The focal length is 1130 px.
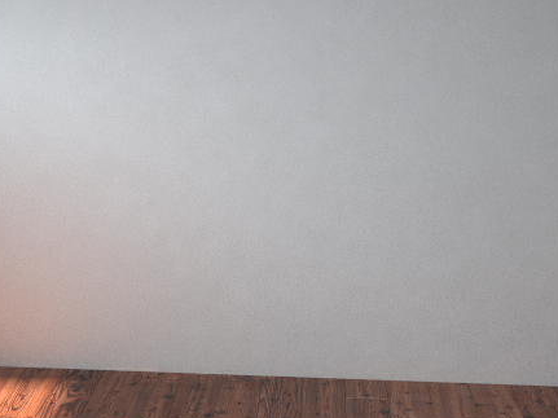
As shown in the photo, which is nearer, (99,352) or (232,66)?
(232,66)

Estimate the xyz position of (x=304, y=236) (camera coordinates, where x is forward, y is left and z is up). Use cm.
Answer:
(376, -8, -8)

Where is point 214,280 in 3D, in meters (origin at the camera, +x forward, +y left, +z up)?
(3.80, 0.22, -0.23)

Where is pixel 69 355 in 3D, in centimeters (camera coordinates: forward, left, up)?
(389, 71, -49)

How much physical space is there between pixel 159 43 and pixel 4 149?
2.10 ft

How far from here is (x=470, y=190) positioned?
3.70 meters

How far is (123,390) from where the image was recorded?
373cm

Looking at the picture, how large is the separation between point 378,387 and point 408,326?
218 mm

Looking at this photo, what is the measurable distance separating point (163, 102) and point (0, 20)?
0.61m

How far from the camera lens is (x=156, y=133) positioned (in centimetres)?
370

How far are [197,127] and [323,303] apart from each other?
71cm

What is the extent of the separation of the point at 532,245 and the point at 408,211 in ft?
1.33

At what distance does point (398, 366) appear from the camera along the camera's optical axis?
384 cm

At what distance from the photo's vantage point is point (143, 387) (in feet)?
12.3

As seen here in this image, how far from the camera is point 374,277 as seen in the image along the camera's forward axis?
3780 mm

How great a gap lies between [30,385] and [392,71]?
156 centimetres

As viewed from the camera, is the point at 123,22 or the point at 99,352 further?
the point at 99,352

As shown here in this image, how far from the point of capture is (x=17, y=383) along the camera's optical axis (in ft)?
12.3

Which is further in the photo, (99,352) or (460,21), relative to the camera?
(99,352)

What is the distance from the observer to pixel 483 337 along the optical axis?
3.81 metres

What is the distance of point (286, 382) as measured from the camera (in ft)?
12.5
